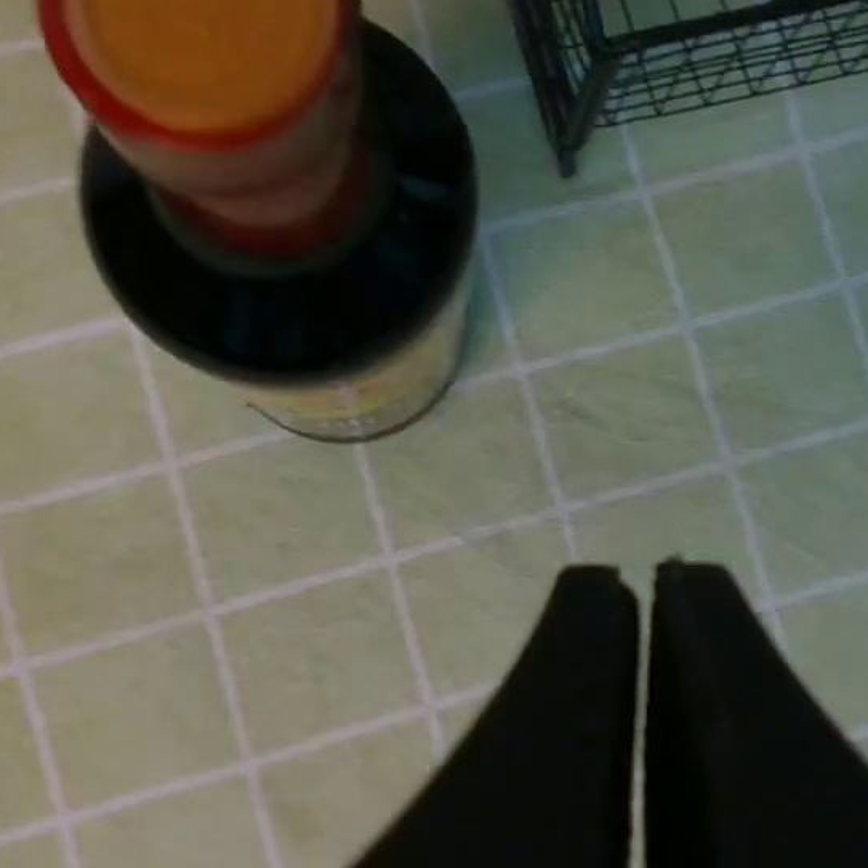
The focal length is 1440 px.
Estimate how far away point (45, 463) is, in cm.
37.8
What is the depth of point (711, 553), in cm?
39.3
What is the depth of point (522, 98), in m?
0.405
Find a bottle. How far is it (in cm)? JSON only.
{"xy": [277, 152], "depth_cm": 15.0}
